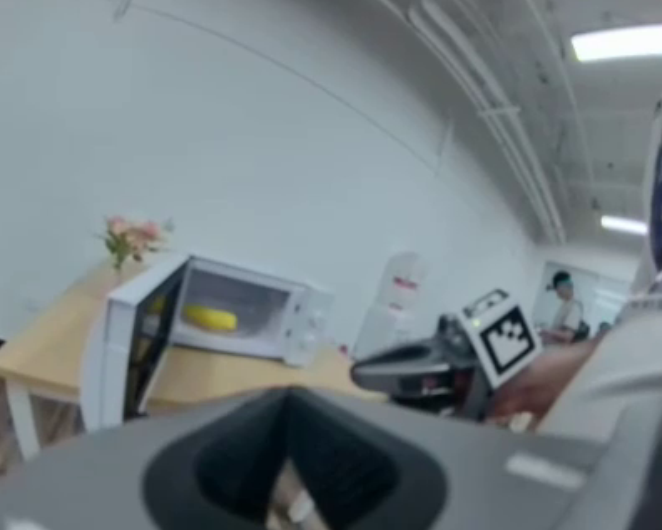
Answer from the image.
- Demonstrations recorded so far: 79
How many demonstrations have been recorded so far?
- 79 demonstrations
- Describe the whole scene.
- A white microwave with its door open sits on a light wooden table against a plain white wall, with a yellow object inside it and pink flowers behind it. A hand on the right holds a dark gripper with a black and white square marker, and part of another gripper fills the bottom of the view. In the background, a person in a dark cap stands under bright ceiling lights.
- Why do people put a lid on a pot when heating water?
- A lid keeps the heat in, so the water boils faster.
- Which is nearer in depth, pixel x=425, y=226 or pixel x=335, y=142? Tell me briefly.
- It's pixel x=335, y=142.
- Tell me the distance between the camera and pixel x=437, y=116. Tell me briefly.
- Somewhere near 2.26 meters.
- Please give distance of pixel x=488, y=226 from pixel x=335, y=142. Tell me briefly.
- I get 2.73 meters.
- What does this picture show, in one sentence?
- It shows a tilted, wide view of a room with an open white microwave on a wooden table and a hand-held gripper nearby.
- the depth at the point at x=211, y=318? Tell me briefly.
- Around 0.62 meters.
